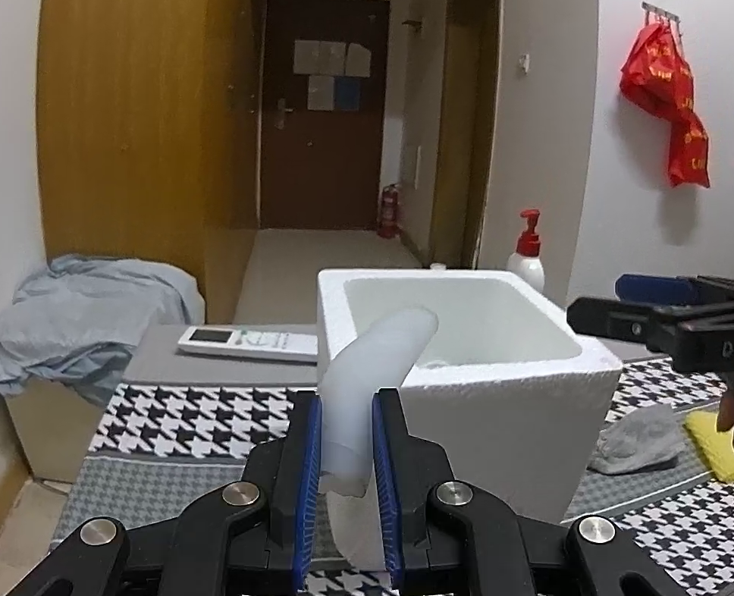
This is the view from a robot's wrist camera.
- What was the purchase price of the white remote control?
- The price of the remote control cannot be determined from the photo.
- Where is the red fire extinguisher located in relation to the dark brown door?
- Next to the door
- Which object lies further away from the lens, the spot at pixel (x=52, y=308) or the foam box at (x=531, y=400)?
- the spot at pixel (x=52, y=308)
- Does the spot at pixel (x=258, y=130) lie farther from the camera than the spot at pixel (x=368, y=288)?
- yes
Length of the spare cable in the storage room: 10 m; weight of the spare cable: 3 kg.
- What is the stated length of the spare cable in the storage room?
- The stated length of the spare cable is 10 m.
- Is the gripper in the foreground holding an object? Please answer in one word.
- Yes
